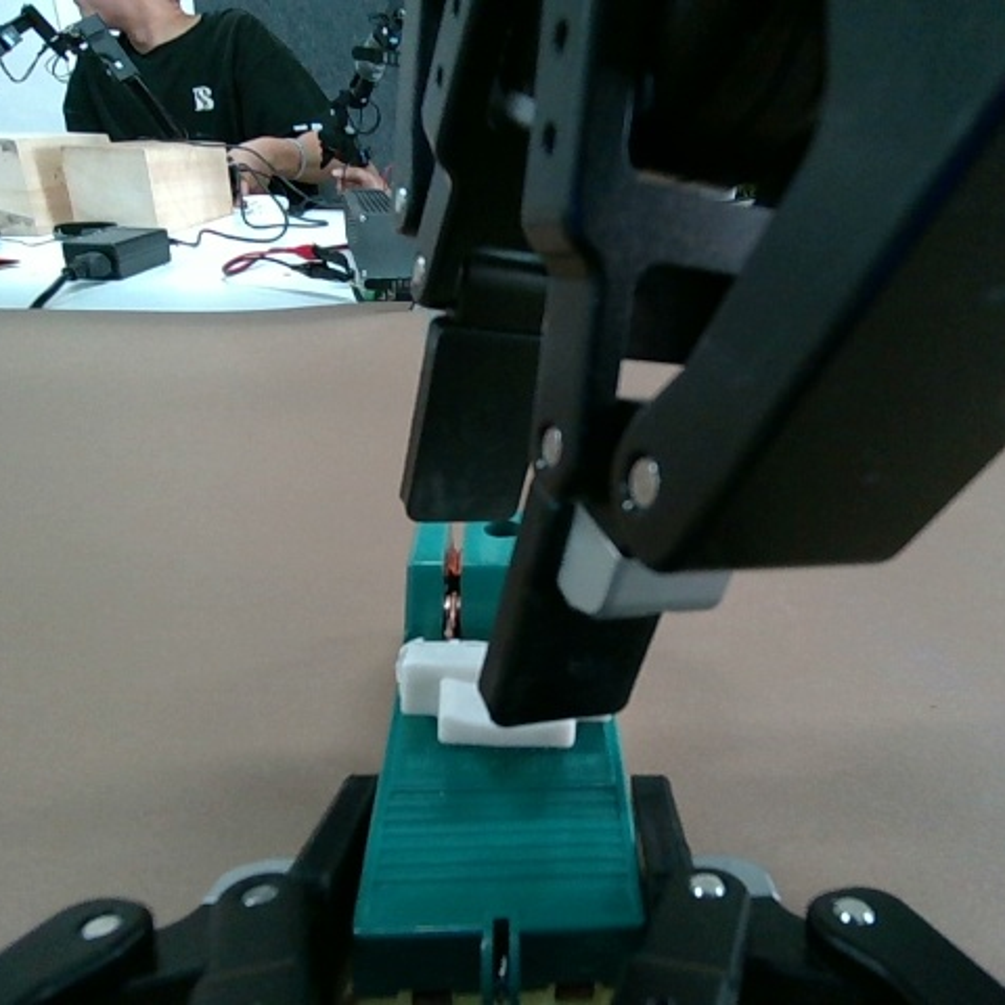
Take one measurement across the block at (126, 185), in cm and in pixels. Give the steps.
True size ≈ 20.1 cm
Edge pixels: (68, 185), (229, 185)
Size in the image = 229 − 68 = 161 px
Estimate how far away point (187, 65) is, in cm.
165.7
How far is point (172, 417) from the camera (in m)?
0.37
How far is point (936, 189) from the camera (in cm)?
6.1
